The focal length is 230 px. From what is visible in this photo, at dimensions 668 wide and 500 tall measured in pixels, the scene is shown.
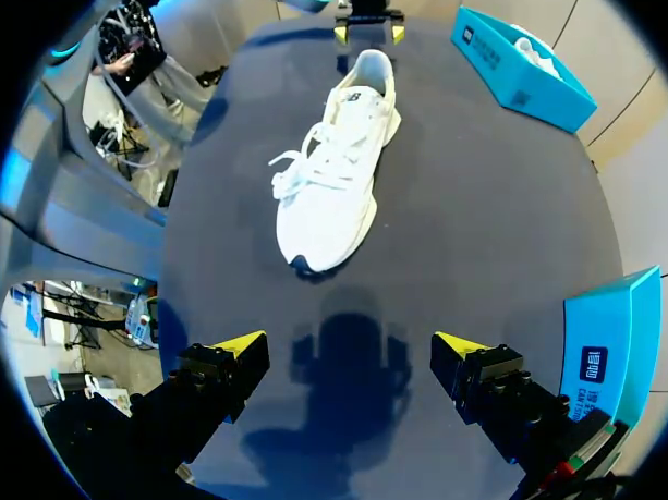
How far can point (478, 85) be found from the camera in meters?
0.341

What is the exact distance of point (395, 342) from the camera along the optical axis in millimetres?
239

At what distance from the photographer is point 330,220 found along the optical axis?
0.759ft

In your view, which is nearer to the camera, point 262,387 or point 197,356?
point 197,356

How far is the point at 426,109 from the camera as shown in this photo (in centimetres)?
32.2

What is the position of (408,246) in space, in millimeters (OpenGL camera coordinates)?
(89, 4, -266)

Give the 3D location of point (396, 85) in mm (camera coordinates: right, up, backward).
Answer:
(112, 316, -345)

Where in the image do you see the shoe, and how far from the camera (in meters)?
(334, 181), 0.229 meters

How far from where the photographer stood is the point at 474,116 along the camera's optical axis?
1.032ft

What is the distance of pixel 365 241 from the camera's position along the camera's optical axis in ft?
0.891

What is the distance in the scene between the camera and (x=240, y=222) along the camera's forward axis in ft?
0.962

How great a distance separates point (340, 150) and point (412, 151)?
0.128 m

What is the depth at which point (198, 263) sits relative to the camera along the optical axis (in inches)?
11.21

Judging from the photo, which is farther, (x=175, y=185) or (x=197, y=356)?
(x=175, y=185)

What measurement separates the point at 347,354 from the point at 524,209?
0.337 metres

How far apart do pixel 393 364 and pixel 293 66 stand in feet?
1.915

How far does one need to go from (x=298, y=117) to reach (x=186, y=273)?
0.301 m

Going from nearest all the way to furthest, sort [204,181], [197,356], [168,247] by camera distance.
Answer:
[197,356] < [168,247] < [204,181]
